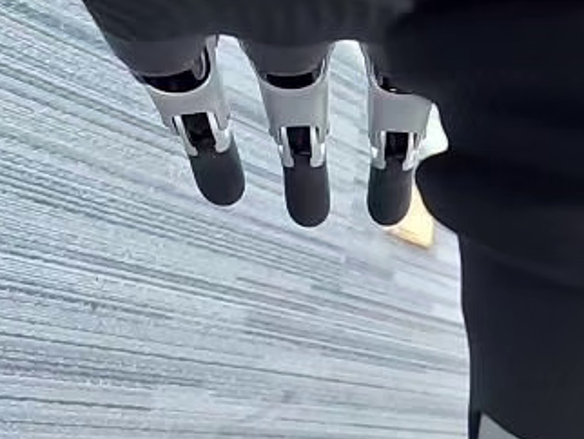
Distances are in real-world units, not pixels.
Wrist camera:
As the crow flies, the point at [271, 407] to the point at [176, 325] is 159 millimetres.
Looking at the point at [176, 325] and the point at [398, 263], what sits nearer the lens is the point at [176, 325].
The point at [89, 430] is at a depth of 594 millimetres.
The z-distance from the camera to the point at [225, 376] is 672 millimetres.
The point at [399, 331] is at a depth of 816 millimetres.
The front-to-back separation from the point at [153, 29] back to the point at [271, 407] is 590 millimetres.
